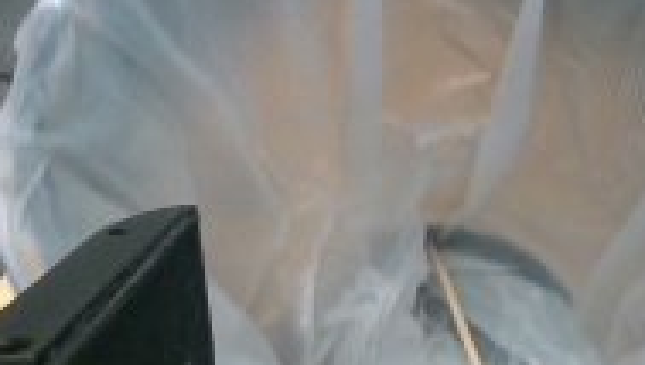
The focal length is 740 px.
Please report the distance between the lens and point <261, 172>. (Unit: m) 0.332m
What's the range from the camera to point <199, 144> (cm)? 28.6cm
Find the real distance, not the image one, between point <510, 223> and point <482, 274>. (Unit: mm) 40mm
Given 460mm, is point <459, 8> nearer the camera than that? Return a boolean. true
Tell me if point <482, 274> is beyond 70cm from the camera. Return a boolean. false
